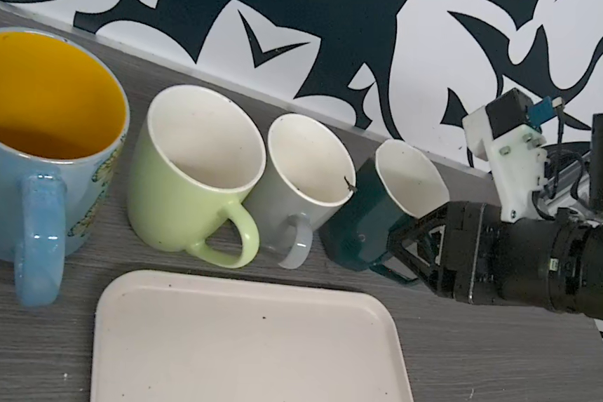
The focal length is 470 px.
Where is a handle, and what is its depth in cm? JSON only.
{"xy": [42, 189], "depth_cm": 23.6}
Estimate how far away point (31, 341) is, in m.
0.30
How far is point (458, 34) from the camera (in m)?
0.56
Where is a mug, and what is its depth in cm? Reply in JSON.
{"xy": [37, 104], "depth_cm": 29.1}
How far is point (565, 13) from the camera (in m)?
0.56
